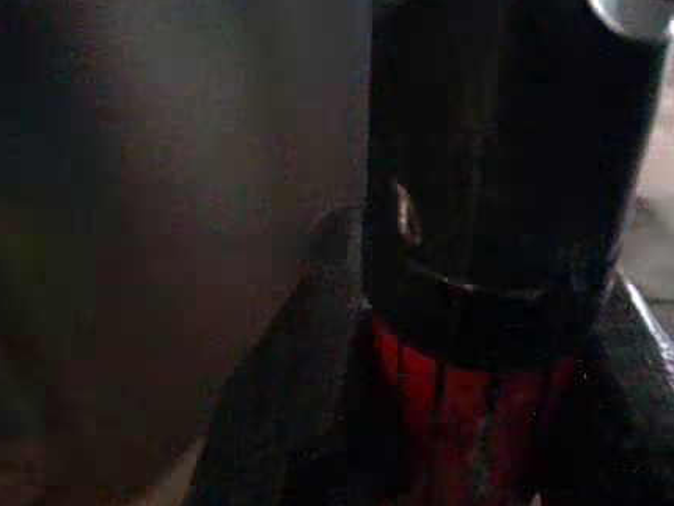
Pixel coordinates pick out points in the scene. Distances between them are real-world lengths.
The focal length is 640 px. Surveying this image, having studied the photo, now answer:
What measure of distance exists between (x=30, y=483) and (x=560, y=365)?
0.995 meters

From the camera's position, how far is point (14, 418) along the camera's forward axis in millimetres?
876

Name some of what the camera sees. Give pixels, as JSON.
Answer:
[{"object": "black cap", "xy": [509, 146]}]

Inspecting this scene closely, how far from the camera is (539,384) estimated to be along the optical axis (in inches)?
2.47

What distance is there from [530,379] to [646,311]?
14 millimetres

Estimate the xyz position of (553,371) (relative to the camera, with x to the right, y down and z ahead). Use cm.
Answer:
(2.1, 1.2, 6.2)

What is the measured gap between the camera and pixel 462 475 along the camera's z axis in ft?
0.230

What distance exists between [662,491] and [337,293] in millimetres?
36

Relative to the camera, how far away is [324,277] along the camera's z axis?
0.071 metres

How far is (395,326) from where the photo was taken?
2.49 inches

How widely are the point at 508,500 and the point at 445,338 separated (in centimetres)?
2.6

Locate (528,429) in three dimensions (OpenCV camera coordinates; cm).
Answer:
(2.0, 1.8, 6.6)

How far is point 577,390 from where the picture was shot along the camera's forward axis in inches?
2.54

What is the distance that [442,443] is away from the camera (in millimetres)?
68

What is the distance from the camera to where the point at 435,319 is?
0.060 metres
